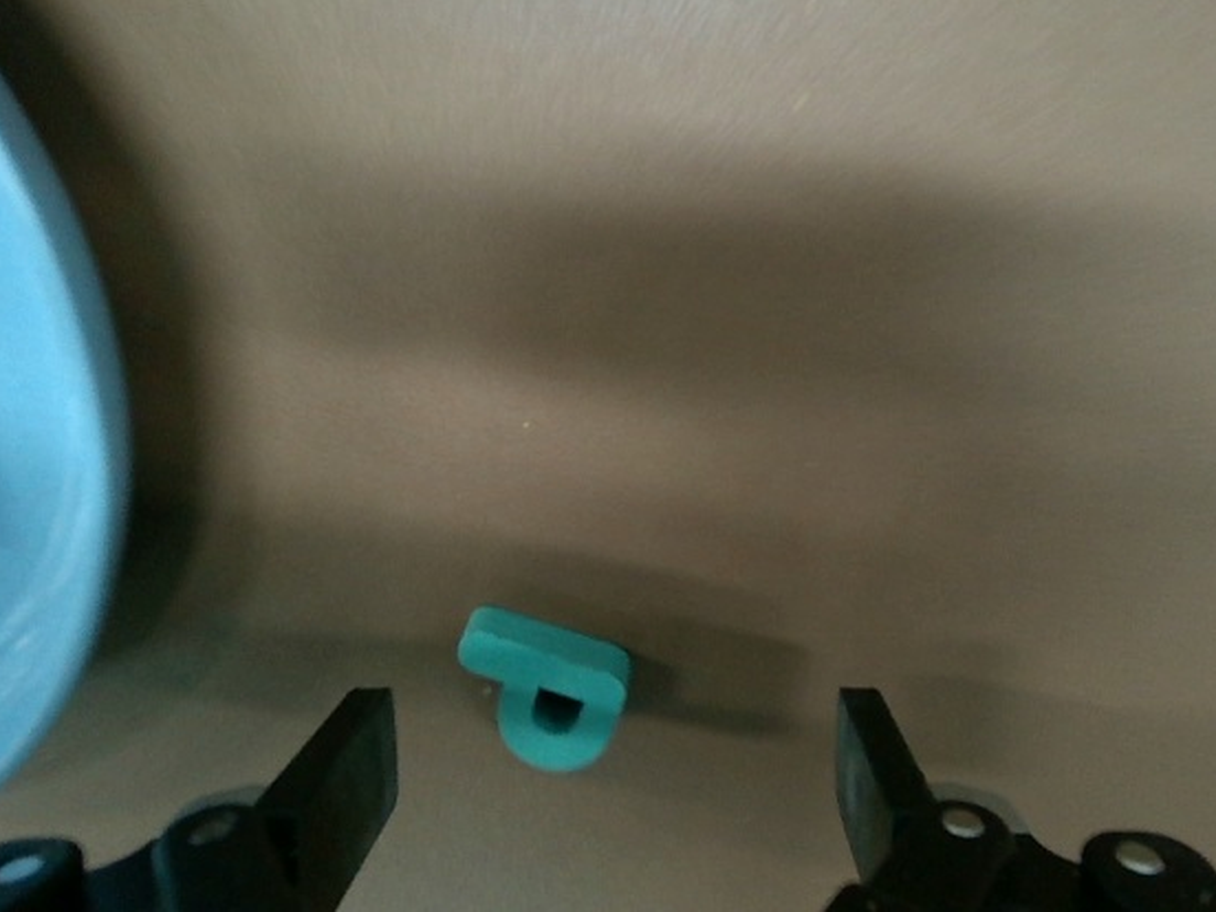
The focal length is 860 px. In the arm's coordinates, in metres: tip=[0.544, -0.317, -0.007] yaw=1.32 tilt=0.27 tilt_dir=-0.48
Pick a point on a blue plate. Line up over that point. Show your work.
Blue plate: pixel (42, 437)
Where the gripper would land: (616, 715)
Offset right in the image ≈ -0.090 m
Offset up in the image ≈ 0.063 m
Image right, in the arm's axes = (cos(yaw), sin(yaw)) = (cos(1.32), sin(1.32)) = (0.248, 0.969)
Image up, in the arm's axes = (-sin(yaw), cos(yaw)) = (-0.969, 0.248)
Move = offset right × image right + offset up × image up = -0.090 × (0.248, 0.969) + 0.063 × (-0.969, 0.248) = (-0.083, -0.072) m
Target = tip + move = (0.544, -0.317) + (-0.083, -0.072) = (0.461, -0.389) m
Distance to move = √((-0.083)² + (-0.072)²) = 0.110 m
Lined up before the move (within 0.02 m)? 0.110 ≥ 0.02, so no
